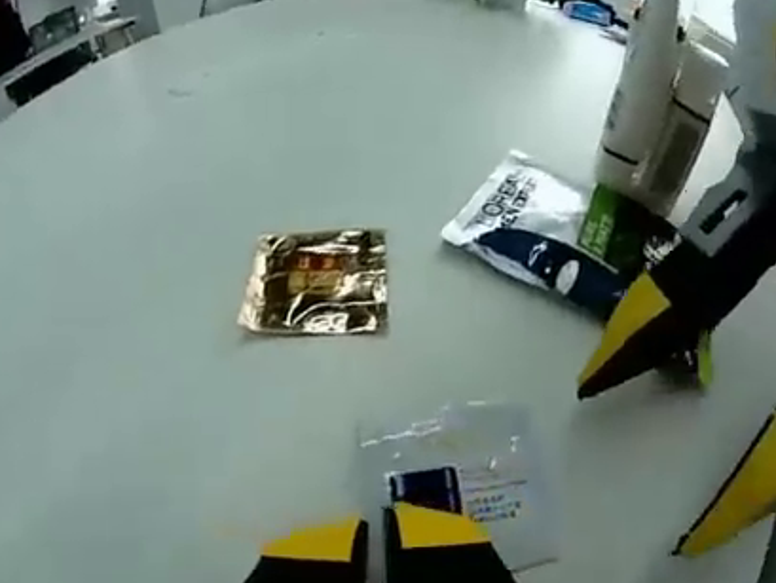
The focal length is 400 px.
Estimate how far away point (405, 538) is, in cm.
8.2
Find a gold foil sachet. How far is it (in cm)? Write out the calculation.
Pixel: (315, 283)
Endpoints: (249, 282), (386, 282)
Size in pixels = 386 - 249 = 137 px
Actual size ≈ 6.4 cm
Distance = focal length * actual size / size in pixels = 400 * 6.4 / 137 = 18.7 cm
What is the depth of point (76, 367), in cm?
15.7
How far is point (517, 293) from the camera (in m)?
0.174
